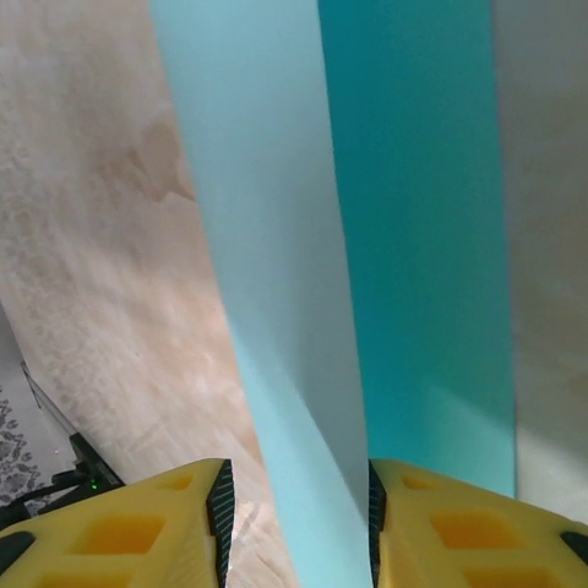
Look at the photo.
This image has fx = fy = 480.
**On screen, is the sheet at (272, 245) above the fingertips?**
yes

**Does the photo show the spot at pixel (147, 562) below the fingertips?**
yes

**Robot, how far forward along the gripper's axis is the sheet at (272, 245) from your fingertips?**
0.061 m

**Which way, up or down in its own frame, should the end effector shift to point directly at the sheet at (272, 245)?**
up

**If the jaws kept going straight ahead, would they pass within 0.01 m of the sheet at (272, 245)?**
no

